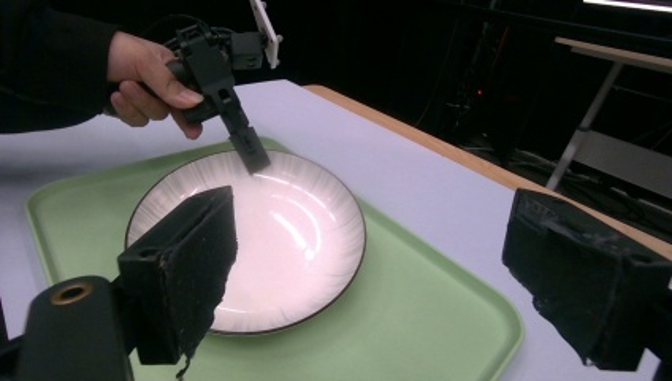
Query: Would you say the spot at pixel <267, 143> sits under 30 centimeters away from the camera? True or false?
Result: false
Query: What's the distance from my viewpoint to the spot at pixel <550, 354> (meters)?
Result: 0.257 meters
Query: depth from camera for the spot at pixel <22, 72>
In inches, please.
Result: 10.6 inches
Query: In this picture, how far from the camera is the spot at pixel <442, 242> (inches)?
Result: 13.9 inches
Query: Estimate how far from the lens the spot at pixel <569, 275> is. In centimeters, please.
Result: 7.3 centimeters
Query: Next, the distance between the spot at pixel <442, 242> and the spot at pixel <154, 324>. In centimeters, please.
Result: 32.4 centimeters
